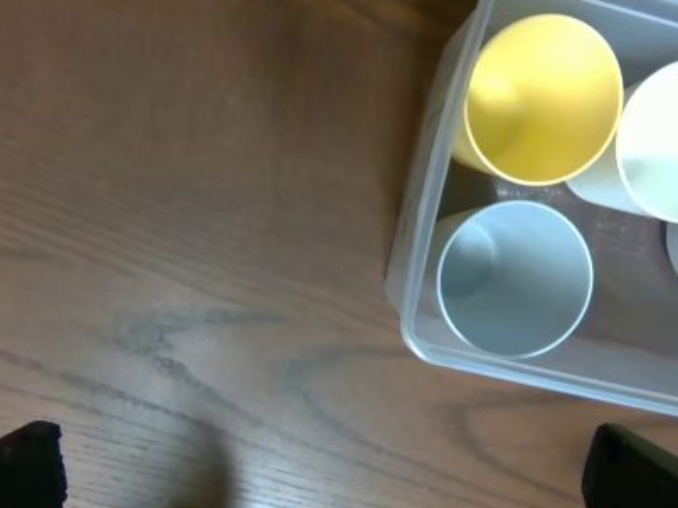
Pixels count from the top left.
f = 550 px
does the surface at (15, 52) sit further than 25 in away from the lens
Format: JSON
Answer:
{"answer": false}
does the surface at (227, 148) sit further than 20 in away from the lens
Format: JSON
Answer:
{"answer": false}
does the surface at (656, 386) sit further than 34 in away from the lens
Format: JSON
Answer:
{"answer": false}
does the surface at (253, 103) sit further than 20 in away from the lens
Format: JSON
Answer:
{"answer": false}
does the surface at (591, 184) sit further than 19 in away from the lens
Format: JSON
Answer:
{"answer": false}
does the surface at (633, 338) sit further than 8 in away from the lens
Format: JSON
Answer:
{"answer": true}
